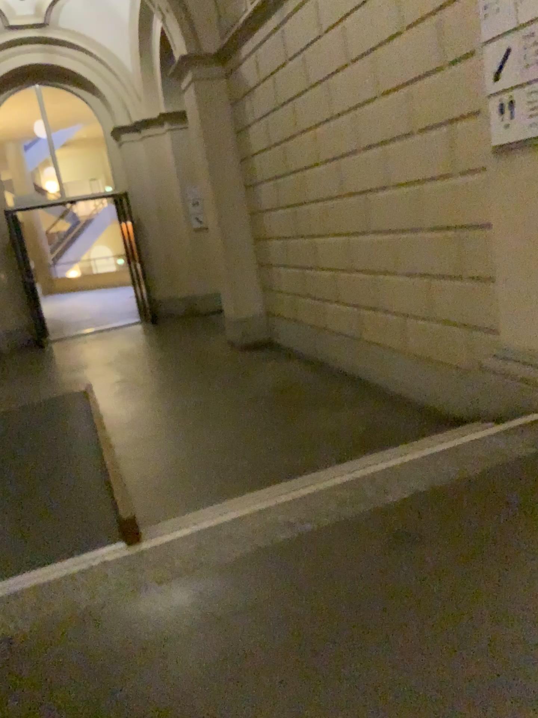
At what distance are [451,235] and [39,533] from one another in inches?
102

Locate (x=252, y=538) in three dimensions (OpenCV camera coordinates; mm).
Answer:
(-53, 640, 2059)

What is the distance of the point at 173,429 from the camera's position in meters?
4.47

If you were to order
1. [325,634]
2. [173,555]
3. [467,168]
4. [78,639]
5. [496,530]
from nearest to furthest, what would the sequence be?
1. [325,634]
2. [78,639]
3. [496,530]
4. [173,555]
5. [467,168]

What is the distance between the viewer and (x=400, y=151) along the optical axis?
3.64m

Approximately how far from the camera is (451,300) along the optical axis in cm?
353

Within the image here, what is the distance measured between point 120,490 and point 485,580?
5.67 ft

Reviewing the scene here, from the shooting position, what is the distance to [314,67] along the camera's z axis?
4.44 meters

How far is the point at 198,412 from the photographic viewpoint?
188 inches

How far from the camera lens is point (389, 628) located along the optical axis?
153 cm

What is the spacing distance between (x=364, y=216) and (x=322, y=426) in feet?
4.95

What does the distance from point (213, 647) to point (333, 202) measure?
370cm

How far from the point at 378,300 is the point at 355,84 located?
1463mm

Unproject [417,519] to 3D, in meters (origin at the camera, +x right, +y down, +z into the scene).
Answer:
(0.50, 0.56, 2.00)

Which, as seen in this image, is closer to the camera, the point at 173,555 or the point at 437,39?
the point at 173,555

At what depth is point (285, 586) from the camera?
177cm

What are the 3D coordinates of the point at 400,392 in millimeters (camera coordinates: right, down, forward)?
(958, 299, 4336)

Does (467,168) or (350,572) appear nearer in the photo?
(350,572)

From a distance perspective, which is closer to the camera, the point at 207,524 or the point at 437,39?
the point at 207,524

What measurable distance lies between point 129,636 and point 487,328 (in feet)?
7.88

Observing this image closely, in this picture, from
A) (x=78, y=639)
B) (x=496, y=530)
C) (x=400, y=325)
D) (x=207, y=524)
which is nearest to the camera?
(x=78, y=639)

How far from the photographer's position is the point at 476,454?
240cm

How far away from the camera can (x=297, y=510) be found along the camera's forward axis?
86.3 inches
